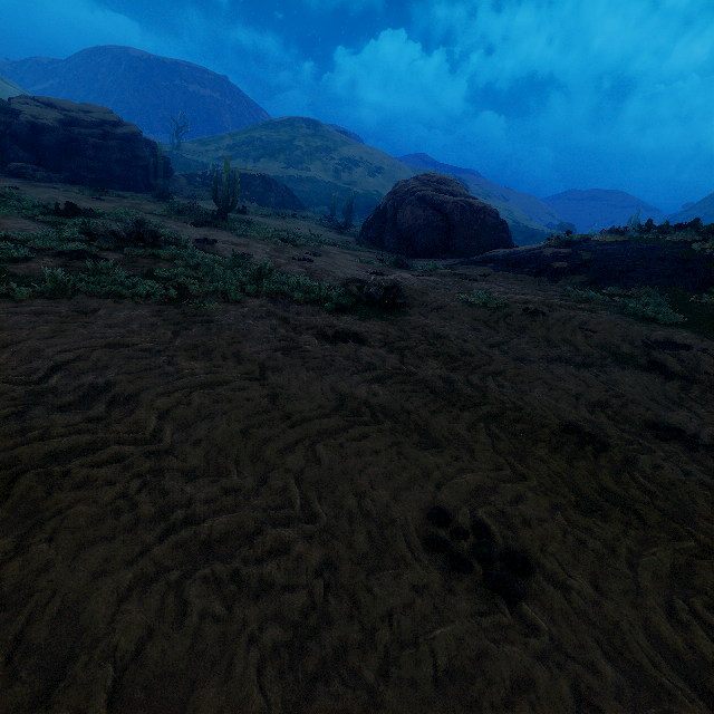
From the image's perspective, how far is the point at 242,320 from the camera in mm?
5742

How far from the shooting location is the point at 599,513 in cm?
296

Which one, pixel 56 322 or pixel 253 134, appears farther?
pixel 253 134

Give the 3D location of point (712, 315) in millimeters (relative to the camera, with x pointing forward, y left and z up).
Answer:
(7875, -7838, 923)

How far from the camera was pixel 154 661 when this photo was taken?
156 centimetres

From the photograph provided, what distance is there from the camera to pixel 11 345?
3742 mm

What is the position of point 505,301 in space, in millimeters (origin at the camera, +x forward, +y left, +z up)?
(8516, -3553, 1317)

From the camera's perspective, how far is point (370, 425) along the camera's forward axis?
3.57 metres

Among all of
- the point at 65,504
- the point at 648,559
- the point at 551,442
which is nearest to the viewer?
the point at 65,504

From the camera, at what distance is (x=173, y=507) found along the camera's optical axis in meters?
2.30

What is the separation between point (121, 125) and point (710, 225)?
33.9m

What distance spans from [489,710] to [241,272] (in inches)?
329

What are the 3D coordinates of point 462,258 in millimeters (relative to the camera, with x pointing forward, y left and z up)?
(16234, -4794, 4490)

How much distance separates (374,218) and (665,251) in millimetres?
15568

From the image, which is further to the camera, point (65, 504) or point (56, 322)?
point (56, 322)

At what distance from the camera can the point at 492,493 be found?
298 cm

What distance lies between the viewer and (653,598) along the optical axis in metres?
2.31

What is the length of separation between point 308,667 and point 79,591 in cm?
118

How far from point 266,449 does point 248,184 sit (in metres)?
39.2

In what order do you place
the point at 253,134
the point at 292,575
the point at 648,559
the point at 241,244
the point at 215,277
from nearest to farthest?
1. the point at 292,575
2. the point at 648,559
3. the point at 215,277
4. the point at 241,244
5. the point at 253,134

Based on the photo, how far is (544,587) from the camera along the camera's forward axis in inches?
88.4

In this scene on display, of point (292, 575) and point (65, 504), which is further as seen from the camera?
point (65, 504)

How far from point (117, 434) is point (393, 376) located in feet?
10.0
